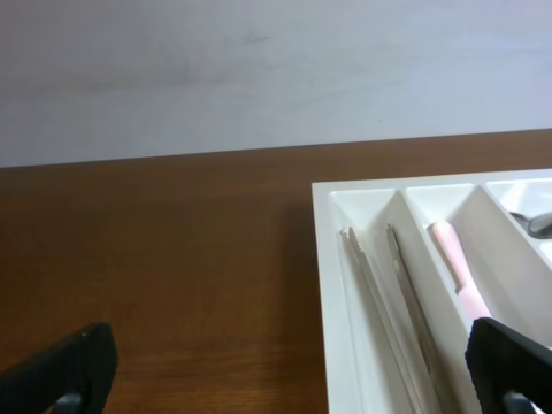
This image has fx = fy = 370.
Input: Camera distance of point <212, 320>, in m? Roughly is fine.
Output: 0.32 m
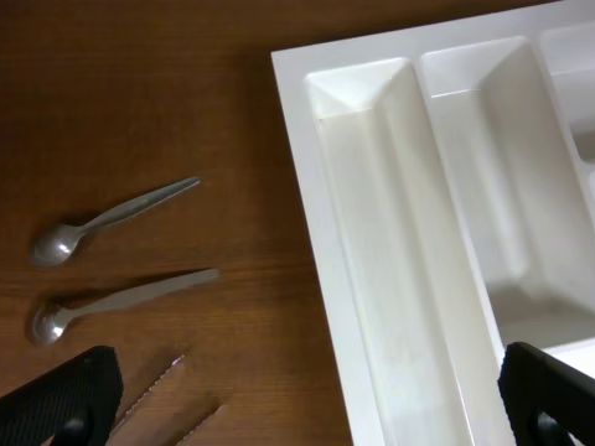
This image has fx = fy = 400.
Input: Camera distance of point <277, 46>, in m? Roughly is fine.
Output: 0.32 m
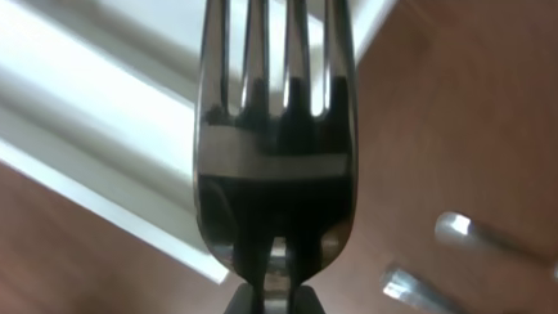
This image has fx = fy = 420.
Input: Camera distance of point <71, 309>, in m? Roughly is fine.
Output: 0.40 m
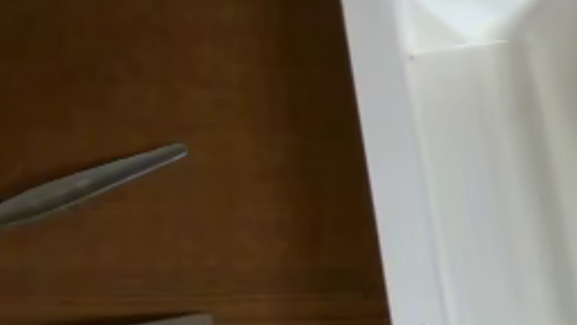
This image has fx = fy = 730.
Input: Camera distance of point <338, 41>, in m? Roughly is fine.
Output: 0.32 m
